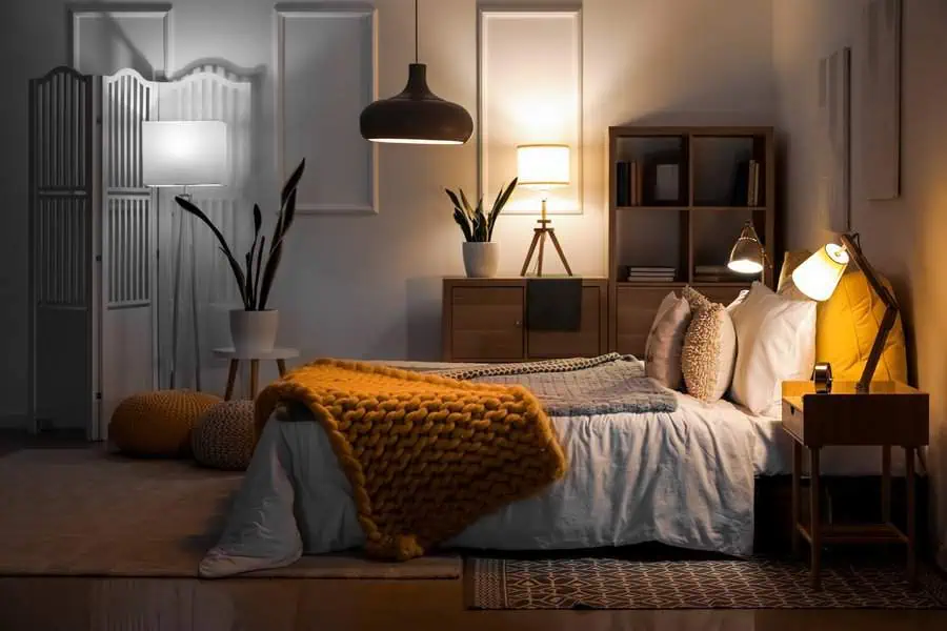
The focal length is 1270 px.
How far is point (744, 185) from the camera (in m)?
6.609
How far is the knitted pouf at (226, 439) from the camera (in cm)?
577.7
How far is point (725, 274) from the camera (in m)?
6.625
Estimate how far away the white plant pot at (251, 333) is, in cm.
656.2
